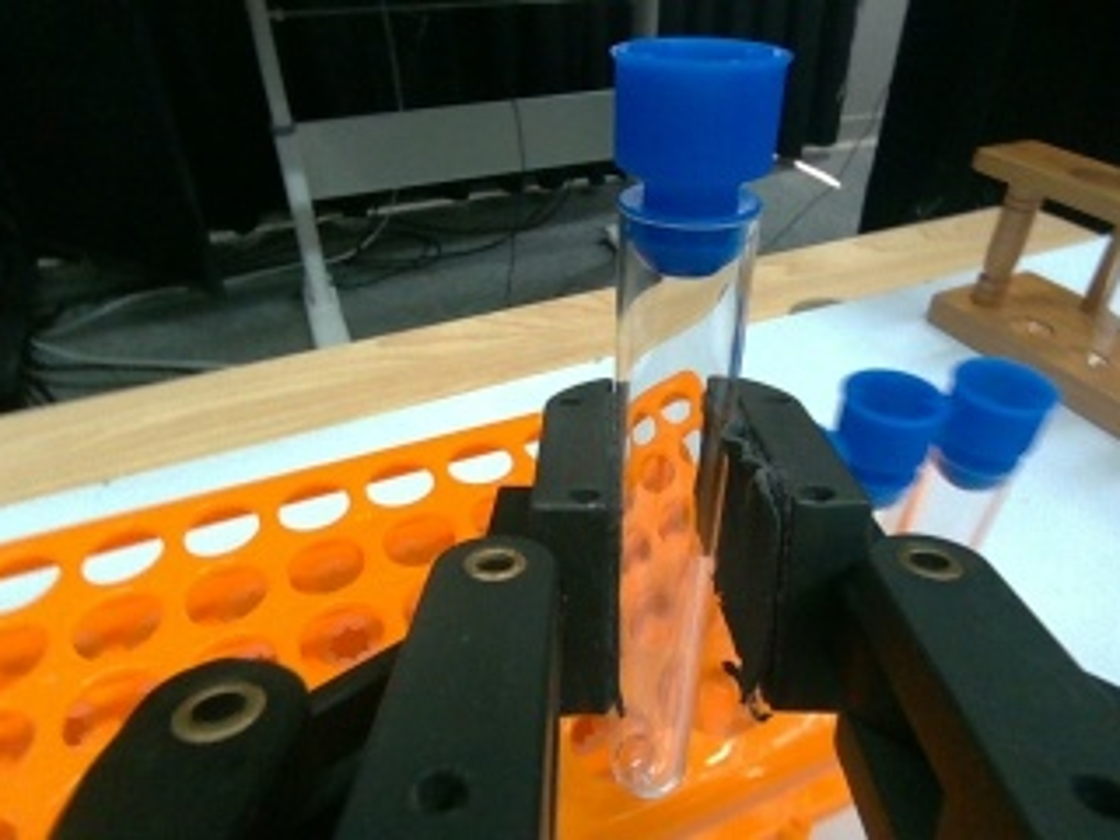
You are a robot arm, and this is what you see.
- Does the blue cap at pixel (1006, 393) have a width larger than 2.6 cm?
- No
- ok so the test tube at pixel (701, 85) and the blue cap at pixel (1006, 393), which one is further away from the camera in this shot
Reply in plain English.
- Out of the test tube at pixel (701, 85) and the blue cap at pixel (1006, 393), the one further from the camera is the blue cap.
- The blue cap at pixel (1006, 393) — how long is it? [centimetres] No need to be exact. Reply in plain English.
- The longest side of the blue cap at pixel (1006, 393) is approximately 2 cm.
